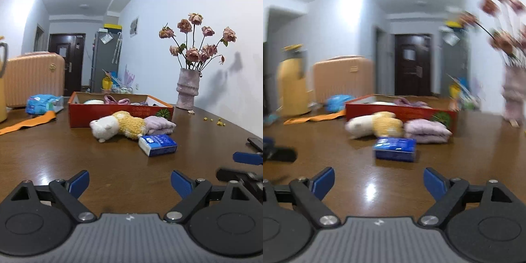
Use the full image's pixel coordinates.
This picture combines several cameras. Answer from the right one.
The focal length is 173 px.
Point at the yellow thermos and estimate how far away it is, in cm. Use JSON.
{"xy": [293, 87], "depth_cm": 62.7}
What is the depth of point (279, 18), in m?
3.043
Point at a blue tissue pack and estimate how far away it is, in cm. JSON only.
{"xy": [395, 148], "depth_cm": 30.2}
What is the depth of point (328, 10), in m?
2.681
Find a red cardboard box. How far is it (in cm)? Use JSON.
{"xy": [401, 113], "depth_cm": 43.9}
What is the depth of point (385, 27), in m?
3.966
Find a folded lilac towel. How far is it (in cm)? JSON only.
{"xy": [427, 130], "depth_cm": 36.4}
